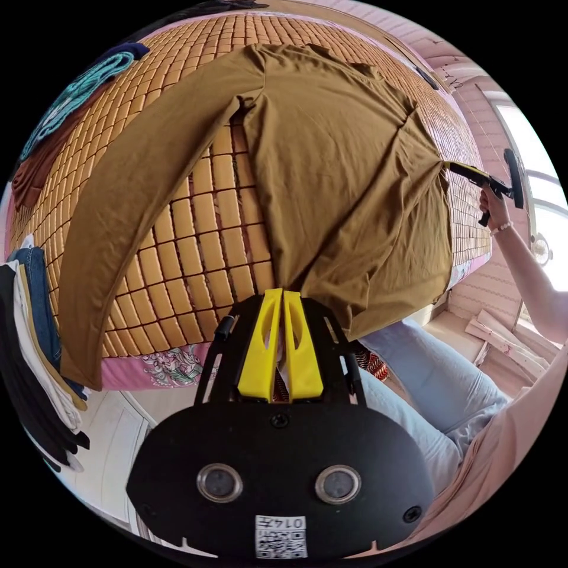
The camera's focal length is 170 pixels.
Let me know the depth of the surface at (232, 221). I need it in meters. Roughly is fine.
0.16m
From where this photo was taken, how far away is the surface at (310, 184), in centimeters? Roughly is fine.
17cm
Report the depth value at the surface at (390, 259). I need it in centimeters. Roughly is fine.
24cm
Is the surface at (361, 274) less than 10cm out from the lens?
No
